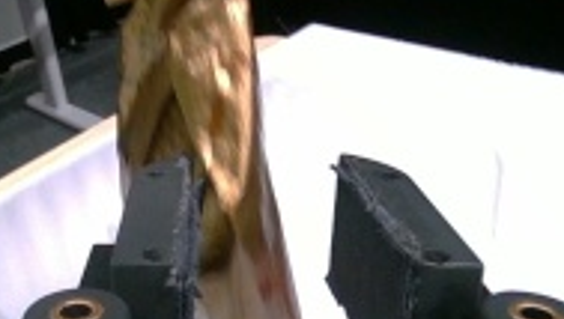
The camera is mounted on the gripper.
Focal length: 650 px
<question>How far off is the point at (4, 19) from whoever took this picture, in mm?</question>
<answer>1639 mm</answer>
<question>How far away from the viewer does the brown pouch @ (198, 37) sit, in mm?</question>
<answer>115 mm</answer>
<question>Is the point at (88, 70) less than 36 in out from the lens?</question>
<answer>no</answer>
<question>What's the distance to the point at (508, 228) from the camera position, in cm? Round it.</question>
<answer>34 cm</answer>
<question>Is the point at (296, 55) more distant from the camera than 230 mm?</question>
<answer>yes</answer>
